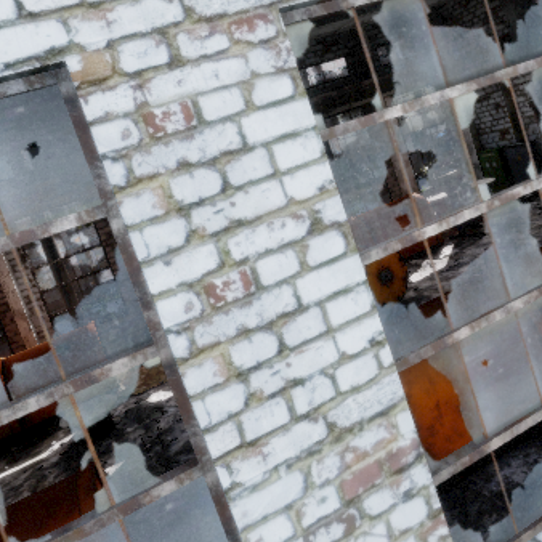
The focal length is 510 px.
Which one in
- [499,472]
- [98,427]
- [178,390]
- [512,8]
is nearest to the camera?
[178,390]

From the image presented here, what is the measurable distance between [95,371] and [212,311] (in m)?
0.90

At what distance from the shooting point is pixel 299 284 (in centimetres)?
394

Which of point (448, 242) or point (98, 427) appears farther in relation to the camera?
point (448, 242)

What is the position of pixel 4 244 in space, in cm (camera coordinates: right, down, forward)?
(-177, -19, 336)

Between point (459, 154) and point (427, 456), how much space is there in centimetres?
2159

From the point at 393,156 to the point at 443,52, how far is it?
5971mm

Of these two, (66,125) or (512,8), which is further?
(66,125)

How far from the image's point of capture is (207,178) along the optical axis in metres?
3.62

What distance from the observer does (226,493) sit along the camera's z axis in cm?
390

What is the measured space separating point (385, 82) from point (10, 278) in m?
18.2

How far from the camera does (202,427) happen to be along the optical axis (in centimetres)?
379

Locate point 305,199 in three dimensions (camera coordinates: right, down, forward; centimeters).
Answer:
(26, -56, 389)

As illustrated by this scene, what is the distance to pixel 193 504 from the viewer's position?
9059 millimetres

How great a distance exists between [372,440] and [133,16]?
3.66 metres

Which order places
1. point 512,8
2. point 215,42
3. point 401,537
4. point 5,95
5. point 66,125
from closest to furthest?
point 5,95 → point 215,42 → point 401,537 → point 512,8 → point 66,125

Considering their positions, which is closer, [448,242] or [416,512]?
[416,512]

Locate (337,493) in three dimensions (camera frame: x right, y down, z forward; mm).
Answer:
(509, 1688, 4209)

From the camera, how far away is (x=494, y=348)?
27.4 ft

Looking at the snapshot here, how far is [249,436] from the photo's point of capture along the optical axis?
3.92m

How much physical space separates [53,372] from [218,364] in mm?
14398

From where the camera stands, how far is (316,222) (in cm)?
394

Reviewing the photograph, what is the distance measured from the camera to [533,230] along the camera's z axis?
18.7 metres
